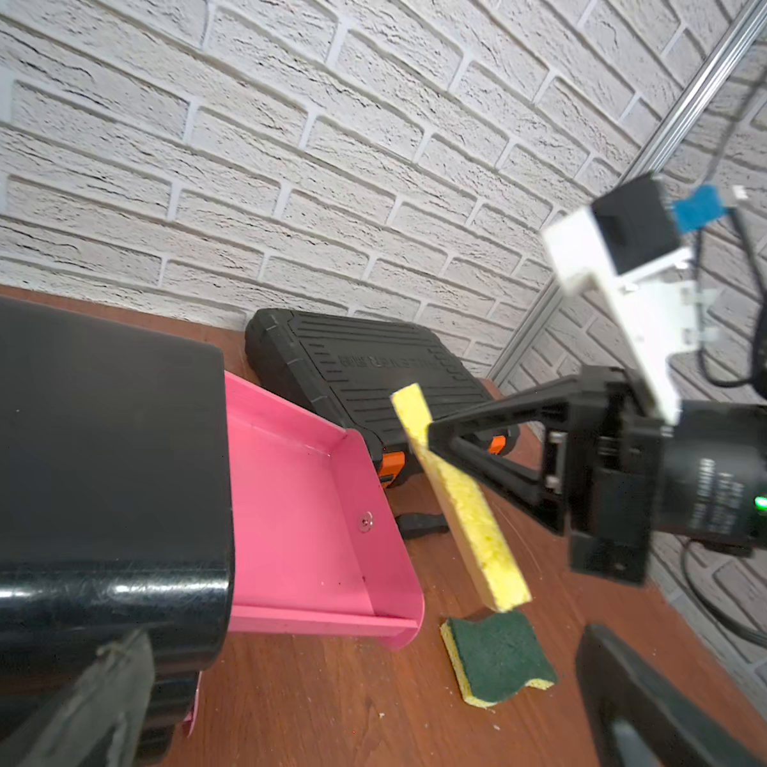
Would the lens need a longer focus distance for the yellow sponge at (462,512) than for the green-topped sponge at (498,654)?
no
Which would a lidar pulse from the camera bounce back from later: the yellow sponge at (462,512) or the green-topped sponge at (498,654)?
the green-topped sponge
